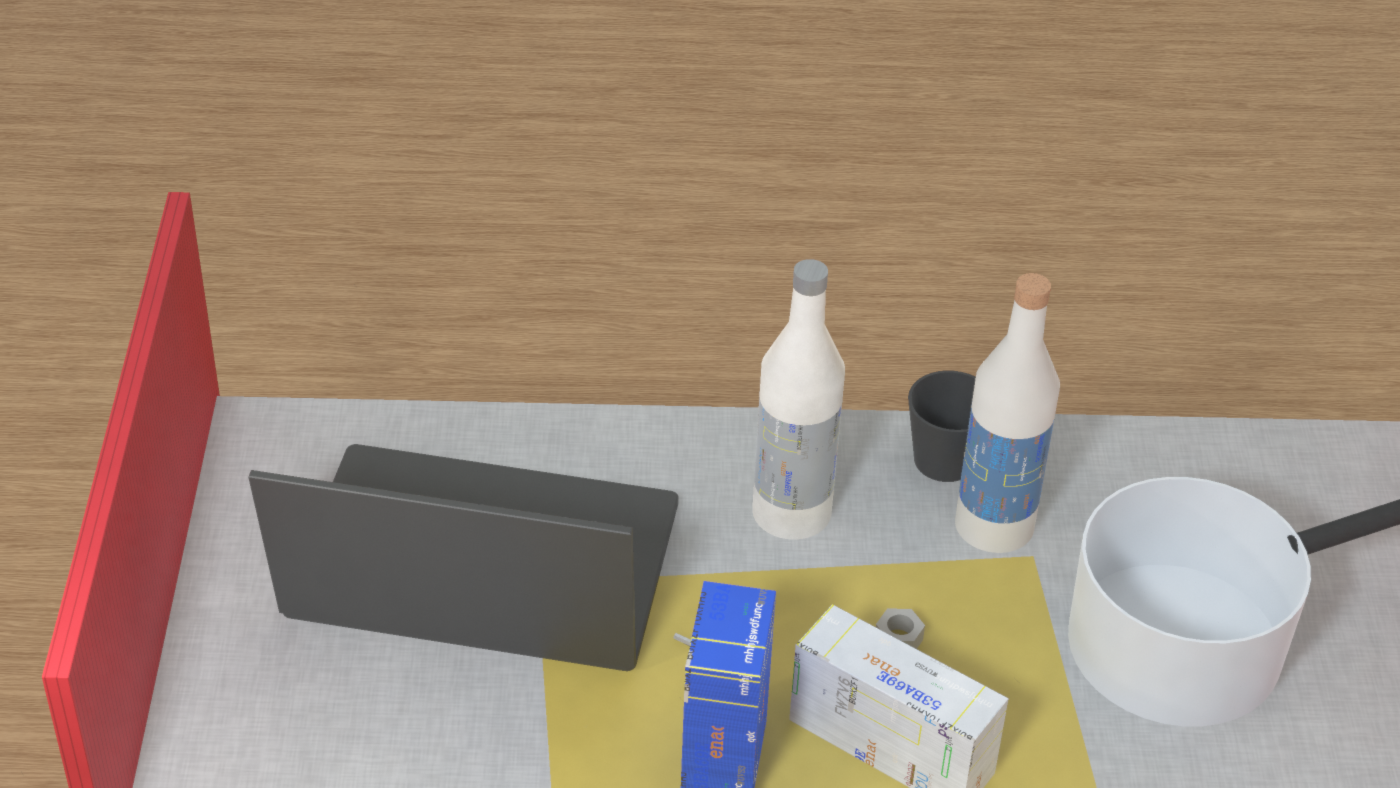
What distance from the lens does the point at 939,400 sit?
92.28 inches

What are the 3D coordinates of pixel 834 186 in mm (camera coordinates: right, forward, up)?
(205, 3656, 317)

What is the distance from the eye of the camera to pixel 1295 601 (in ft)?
7.001

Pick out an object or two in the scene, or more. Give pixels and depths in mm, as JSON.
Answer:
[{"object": "bottle", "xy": [799, 416], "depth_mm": 2159}, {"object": "box", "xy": [895, 705], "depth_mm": 2003}]

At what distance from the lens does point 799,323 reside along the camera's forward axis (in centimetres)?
211.5

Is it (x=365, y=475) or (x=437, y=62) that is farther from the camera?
(x=437, y=62)

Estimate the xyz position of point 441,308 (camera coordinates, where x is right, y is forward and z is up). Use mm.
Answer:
(-369, 3424, 122)

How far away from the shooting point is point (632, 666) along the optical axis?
213.3cm

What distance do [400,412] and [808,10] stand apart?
71.44 inches

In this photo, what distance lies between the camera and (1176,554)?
224.3 centimetres

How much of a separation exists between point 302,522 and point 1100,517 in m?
0.710

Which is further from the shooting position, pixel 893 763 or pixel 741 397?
pixel 741 397

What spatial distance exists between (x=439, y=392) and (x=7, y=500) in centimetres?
58.8

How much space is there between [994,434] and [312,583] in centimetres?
62.5

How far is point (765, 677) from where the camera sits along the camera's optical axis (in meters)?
1.998

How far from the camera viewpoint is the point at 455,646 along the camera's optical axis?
7.085 ft

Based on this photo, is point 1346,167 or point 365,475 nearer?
point 365,475

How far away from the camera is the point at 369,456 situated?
2.316 metres
